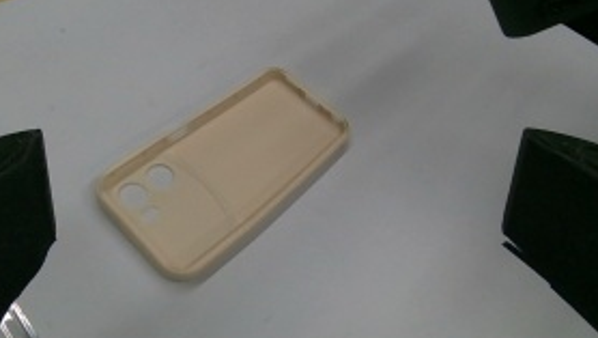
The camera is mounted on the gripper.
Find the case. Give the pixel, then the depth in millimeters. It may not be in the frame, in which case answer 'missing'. <224, 175>, 297 mm
